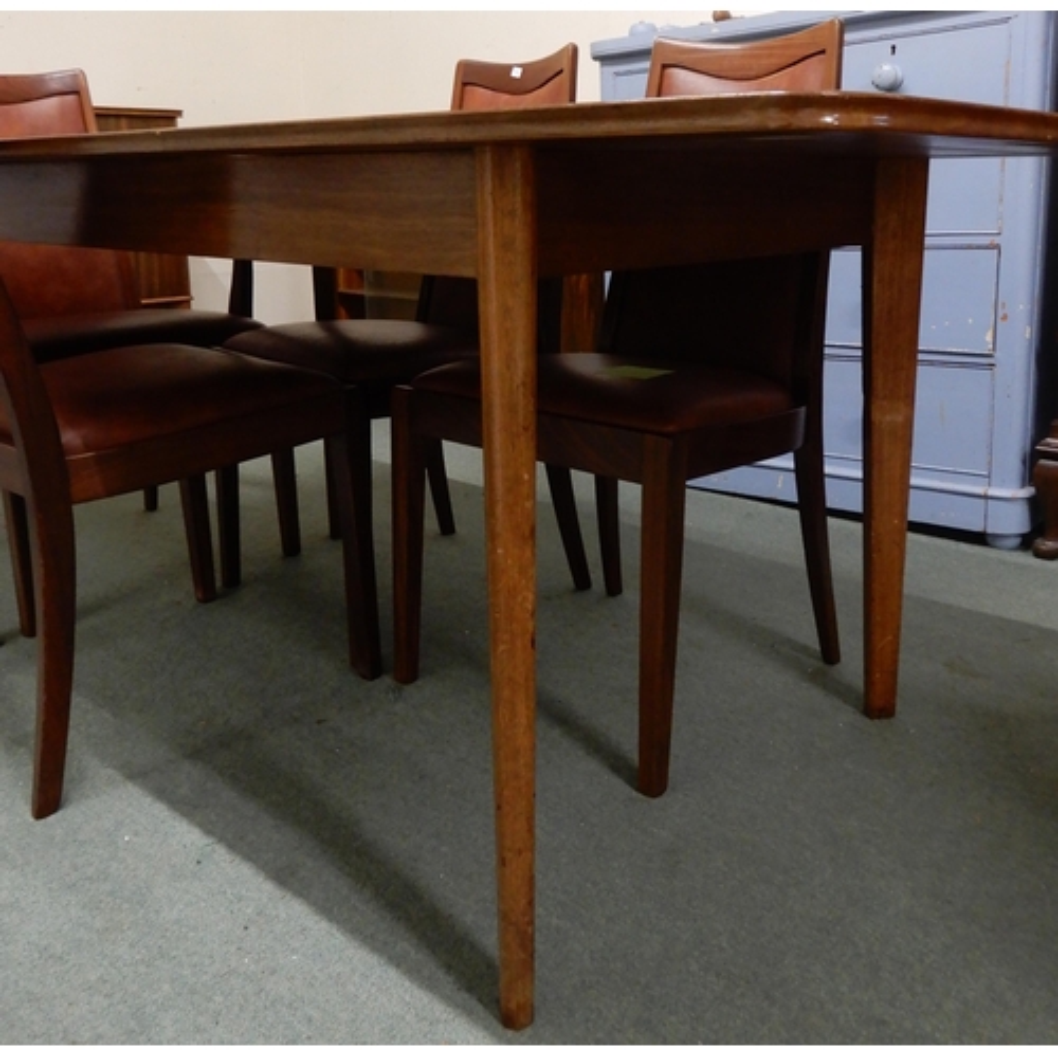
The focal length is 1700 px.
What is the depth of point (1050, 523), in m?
2.611
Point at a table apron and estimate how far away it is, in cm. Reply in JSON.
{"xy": [695, 206], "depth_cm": 163.2}
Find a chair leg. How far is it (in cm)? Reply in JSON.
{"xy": [661, 608], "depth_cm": 182.9}
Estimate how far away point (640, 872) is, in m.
1.737
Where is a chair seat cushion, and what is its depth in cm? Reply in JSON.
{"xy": [633, 392], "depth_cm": 188.5}
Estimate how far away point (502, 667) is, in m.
1.530
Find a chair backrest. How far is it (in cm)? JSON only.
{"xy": [741, 288], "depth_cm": 207.5}
